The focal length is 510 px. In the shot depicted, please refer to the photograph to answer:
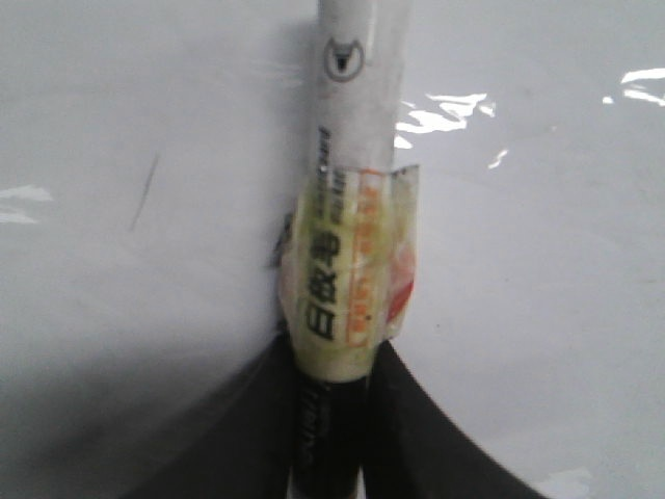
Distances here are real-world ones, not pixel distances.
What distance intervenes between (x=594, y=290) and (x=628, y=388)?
3.0 centimetres

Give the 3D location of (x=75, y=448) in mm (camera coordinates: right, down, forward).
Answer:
(-59, 50, 118)

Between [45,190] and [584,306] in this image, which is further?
[584,306]

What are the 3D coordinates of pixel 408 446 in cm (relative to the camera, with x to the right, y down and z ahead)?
(1.1, 3.1, 7.4)

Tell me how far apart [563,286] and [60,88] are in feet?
0.38

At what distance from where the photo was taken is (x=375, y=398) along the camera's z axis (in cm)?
9.1

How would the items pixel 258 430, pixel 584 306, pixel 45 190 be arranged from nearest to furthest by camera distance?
1. pixel 258 430
2. pixel 45 190
3. pixel 584 306

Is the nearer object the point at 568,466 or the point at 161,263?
the point at 161,263

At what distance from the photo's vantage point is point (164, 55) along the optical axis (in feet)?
0.33

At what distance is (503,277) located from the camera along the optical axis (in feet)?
0.39

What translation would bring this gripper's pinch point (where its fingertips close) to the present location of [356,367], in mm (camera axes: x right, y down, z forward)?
(5, -8, -23)

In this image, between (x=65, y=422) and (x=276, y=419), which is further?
(x=65, y=422)

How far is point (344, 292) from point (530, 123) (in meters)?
0.06

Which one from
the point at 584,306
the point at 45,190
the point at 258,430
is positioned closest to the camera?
the point at 258,430

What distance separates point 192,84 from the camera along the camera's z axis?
0.335ft

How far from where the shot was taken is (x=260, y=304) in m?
0.11

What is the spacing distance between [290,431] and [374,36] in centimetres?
6.6

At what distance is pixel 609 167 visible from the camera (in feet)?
0.38

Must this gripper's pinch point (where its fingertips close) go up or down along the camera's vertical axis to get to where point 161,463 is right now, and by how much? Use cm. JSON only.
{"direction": "down", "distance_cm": 2.1}

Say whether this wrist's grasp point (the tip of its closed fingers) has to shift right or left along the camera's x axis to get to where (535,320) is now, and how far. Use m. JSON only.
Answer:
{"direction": "right", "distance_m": 0.049}

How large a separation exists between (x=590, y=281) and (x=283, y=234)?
0.07 metres

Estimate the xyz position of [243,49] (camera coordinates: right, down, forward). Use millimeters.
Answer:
(-18, -35, 101)

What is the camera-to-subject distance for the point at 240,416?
8.0 centimetres

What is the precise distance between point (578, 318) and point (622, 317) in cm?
1.2

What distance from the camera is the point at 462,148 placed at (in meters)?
0.11

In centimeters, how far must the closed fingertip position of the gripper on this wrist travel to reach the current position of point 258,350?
1.7

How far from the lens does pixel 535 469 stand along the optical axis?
13.4cm
